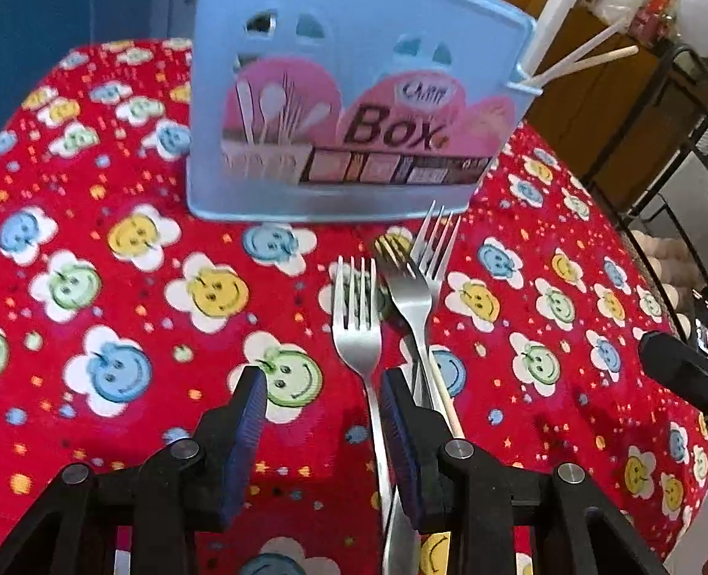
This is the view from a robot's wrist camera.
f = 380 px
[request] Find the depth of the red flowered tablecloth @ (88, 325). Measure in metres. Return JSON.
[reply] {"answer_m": 0.139}
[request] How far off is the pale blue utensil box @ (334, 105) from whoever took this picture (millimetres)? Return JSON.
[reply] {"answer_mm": 151}
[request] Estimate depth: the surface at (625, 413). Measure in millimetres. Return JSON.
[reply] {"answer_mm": 200}
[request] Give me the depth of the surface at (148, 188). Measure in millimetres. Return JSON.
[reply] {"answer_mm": 192}
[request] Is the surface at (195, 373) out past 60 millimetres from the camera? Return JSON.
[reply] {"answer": true}
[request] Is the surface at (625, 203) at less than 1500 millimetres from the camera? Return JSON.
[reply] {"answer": true}
